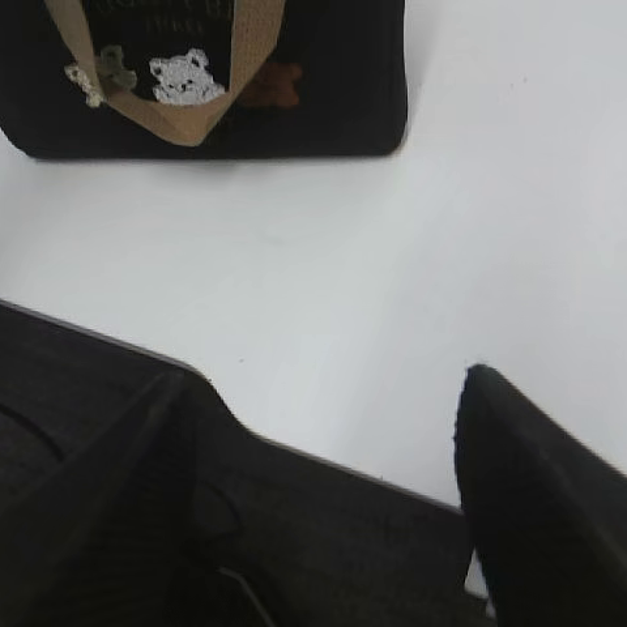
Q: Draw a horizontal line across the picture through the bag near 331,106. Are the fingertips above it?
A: no
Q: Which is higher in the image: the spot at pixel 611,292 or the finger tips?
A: the spot at pixel 611,292
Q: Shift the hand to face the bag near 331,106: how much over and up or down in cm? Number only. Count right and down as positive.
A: 0.8, -1.6
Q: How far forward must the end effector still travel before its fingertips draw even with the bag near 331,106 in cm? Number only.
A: 28.2
